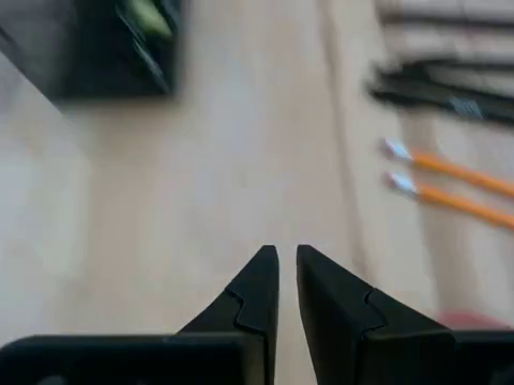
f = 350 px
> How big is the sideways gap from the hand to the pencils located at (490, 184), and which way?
Right: 153 mm
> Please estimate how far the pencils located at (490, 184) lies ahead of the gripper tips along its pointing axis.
127 mm
